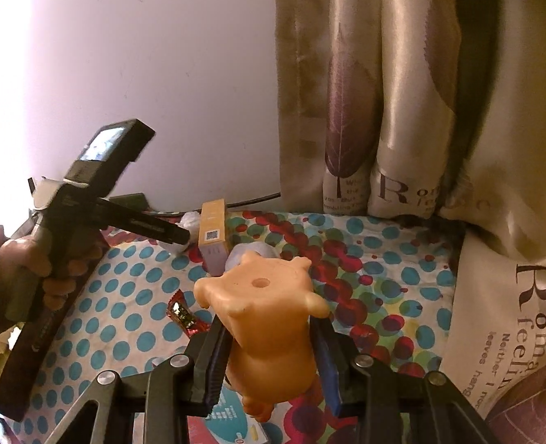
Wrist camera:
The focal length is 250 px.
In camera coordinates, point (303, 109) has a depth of 10.7 inches.
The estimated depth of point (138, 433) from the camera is 5.5 inches.
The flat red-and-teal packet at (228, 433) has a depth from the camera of 5.1 inches.
